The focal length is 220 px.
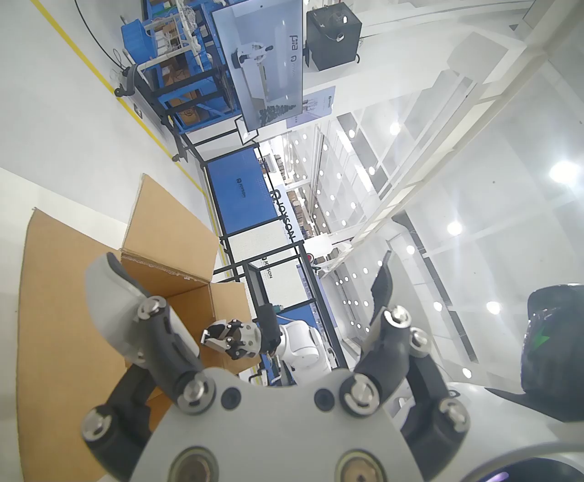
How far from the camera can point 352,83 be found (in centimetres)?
336.8

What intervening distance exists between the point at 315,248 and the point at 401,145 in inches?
120.60

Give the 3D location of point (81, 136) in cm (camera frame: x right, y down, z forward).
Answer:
(-120.2, -65.9, 124.8)

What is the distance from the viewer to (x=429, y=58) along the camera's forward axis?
3.245m

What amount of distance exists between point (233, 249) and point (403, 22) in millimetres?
4260

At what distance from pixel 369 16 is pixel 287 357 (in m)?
4.411

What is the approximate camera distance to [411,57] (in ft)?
10.413

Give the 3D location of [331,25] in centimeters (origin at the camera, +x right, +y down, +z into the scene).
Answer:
(65.2, -275.4, 256.9)

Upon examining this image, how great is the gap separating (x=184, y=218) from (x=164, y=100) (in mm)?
2766

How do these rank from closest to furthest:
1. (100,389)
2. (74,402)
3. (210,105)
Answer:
1. (74,402)
2. (100,389)
3. (210,105)

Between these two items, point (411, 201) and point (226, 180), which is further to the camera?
point (411, 201)

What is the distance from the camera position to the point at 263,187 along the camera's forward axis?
3.580 metres

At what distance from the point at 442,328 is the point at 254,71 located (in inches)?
238.48

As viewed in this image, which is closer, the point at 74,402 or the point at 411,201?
the point at 74,402

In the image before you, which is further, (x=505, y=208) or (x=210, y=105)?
(x=505, y=208)

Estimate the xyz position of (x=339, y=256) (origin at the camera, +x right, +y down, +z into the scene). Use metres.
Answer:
(1.710, 0.336, 6.166)

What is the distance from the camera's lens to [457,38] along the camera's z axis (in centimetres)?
298.6

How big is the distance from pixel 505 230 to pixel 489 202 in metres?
0.559

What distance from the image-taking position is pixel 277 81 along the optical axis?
93.24 inches

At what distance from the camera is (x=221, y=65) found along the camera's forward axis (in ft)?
7.108

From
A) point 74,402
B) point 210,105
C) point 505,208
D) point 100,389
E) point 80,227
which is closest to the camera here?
point 74,402

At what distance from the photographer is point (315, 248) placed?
5.950 meters

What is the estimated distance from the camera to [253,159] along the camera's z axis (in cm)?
370.8
